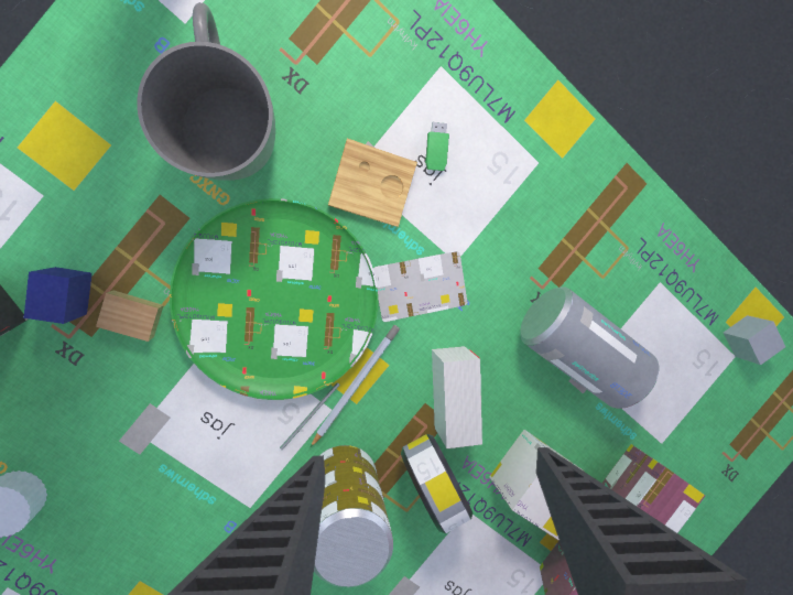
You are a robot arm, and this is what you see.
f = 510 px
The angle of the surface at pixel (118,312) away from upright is 90°.
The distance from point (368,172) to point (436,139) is 70 mm.
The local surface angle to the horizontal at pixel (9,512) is 0°.
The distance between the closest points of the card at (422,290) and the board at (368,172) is 33 mm.
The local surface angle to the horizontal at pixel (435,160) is 2°.
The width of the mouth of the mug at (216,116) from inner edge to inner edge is 84 mm.
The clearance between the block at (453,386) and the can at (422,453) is 6 mm.
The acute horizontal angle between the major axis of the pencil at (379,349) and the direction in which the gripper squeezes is 52°.
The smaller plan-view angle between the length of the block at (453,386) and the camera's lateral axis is 87°.
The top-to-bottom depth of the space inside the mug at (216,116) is 93 mm.
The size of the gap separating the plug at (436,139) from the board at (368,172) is 9 mm.
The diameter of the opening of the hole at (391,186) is 21 mm.
